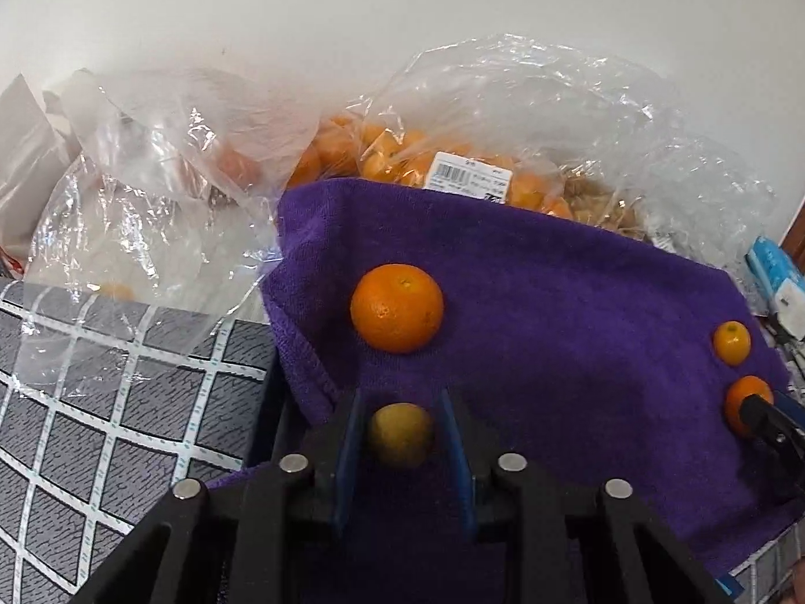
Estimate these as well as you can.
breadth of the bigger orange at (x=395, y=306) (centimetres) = 3.9
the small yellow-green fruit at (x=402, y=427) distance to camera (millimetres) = 112
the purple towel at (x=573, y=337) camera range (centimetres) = 17.9
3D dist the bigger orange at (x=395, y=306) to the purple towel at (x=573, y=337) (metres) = 0.105
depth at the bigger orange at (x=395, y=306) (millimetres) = 141
